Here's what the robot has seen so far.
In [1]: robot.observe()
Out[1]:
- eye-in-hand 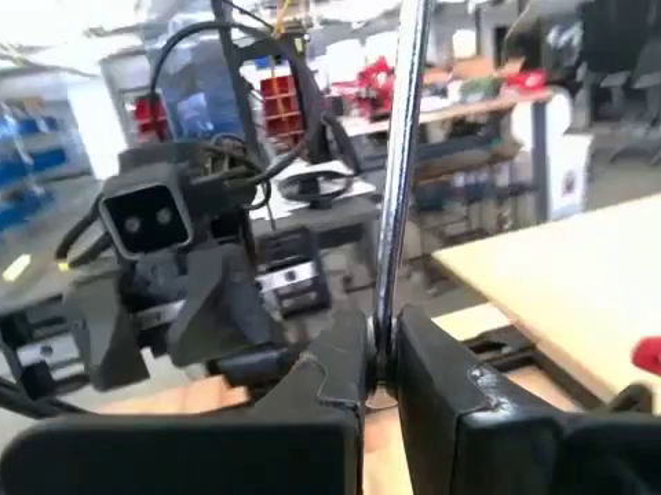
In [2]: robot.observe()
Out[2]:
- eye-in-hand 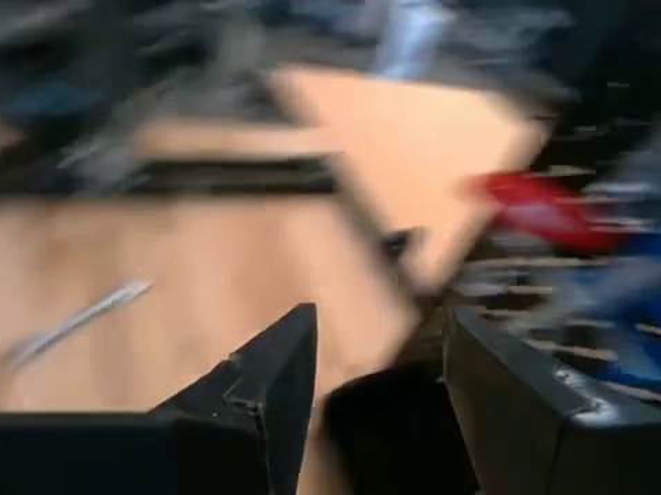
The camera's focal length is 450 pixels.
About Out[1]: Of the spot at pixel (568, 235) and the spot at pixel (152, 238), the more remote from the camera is the spot at pixel (568, 235).
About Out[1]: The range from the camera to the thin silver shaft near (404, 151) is 87 mm.
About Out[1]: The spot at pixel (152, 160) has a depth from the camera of 319 mm.
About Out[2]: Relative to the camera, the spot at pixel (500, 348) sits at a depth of 78 mm.
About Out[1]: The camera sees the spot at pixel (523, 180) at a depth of 2846 mm.
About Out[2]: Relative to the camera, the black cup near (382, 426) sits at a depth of 374 mm.
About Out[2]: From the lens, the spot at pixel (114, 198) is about 533 mm away.
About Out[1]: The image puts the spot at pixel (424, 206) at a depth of 2762 mm.
